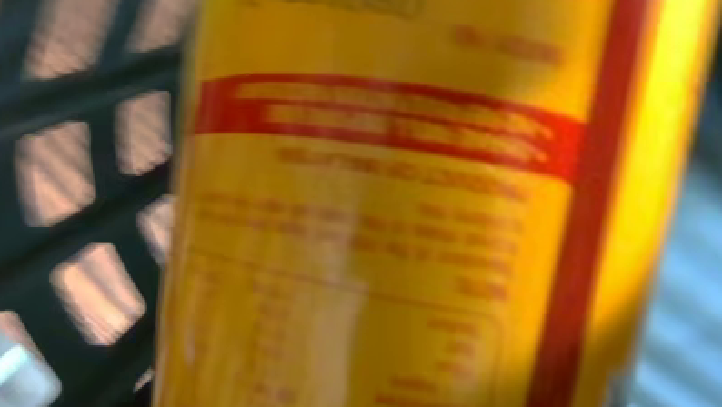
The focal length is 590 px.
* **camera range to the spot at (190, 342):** 2.4 in
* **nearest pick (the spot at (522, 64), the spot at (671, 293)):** The spot at (522, 64)
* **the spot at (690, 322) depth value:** 5.6 in
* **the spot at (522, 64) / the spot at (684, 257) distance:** 4.3 in
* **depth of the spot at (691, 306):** 5.5 in
